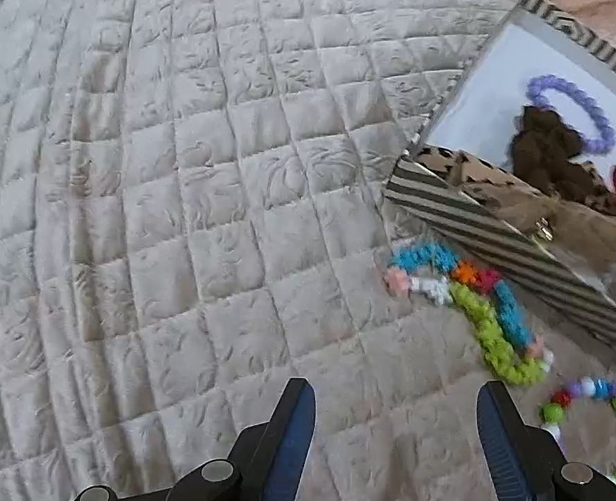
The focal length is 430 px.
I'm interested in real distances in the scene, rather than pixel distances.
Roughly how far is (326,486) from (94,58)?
27.8 centimetres

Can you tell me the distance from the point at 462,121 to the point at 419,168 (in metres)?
0.09

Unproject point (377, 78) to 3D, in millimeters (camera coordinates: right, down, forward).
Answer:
(39, -107, 250)

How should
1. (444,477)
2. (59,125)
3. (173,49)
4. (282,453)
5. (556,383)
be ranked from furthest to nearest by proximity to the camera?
1. (173,49)
2. (59,125)
3. (556,383)
4. (444,477)
5. (282,453)

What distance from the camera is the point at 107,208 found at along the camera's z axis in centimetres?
19.6

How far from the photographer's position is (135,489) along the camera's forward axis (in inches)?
5.81

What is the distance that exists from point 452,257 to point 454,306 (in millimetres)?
24

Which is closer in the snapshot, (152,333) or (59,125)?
(152,333)

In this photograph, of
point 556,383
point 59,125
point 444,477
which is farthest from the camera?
point 59,125

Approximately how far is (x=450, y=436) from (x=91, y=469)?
15.8 cm

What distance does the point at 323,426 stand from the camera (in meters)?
0.16

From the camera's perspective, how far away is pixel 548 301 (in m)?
0.19

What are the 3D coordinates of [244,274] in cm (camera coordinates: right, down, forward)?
(-2.8, 1.0, 19.0)

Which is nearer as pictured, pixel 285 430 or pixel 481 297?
pixel 285 430

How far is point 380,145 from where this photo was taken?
0.23 meters

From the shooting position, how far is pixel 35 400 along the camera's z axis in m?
0.16

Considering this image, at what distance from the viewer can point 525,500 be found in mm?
62

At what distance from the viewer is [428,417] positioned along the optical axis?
0.552 feet

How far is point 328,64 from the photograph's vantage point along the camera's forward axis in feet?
0.82

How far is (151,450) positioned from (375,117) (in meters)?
0.20

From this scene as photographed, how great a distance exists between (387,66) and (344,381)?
195mm

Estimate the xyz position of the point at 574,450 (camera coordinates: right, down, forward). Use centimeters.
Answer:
(12.8, 9.8, 16.4)

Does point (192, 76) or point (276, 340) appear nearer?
point (276, 340)
